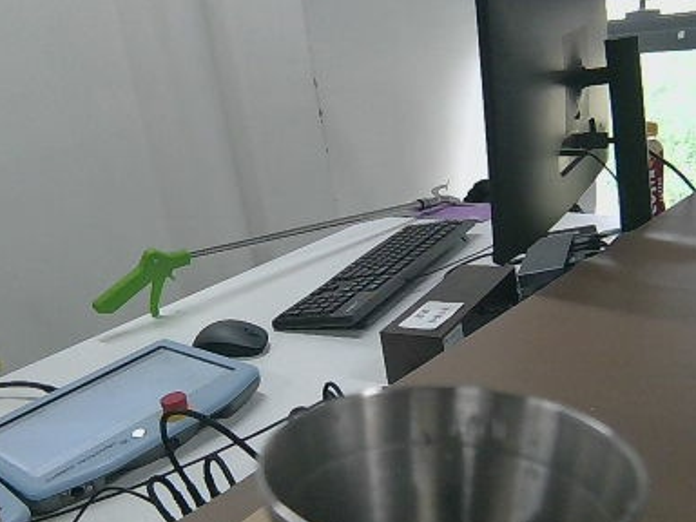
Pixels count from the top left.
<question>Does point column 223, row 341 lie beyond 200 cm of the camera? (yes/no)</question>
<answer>no</answer>
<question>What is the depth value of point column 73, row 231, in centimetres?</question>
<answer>260.4 cm</answer>
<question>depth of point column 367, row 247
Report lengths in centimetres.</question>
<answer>152.0 cm</answer>
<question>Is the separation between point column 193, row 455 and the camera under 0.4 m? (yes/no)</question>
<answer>no</answer>
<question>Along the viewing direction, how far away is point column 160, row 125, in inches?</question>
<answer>106.8 in</answer>
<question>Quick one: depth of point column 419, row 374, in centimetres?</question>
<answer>76.2 cm</answer>
